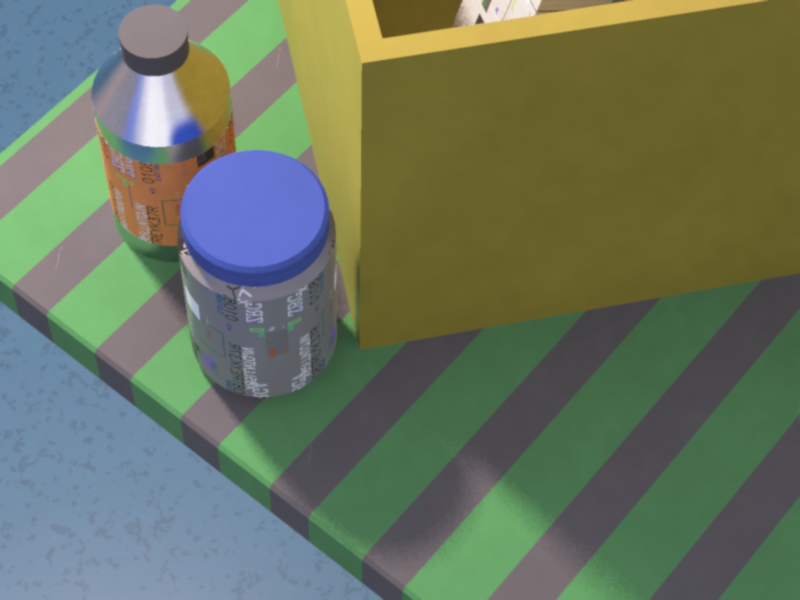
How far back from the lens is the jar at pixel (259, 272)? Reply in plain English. 82 cm, roughly.
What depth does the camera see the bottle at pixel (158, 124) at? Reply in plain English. Roughly 86 cm from the viewpoint.
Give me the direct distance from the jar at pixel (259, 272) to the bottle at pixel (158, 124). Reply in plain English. ~9 cm
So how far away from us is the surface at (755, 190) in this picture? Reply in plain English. It's roughly 88 cm from the lens.
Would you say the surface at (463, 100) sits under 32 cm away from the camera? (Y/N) N
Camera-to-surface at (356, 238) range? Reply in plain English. 86 cm, roughly.
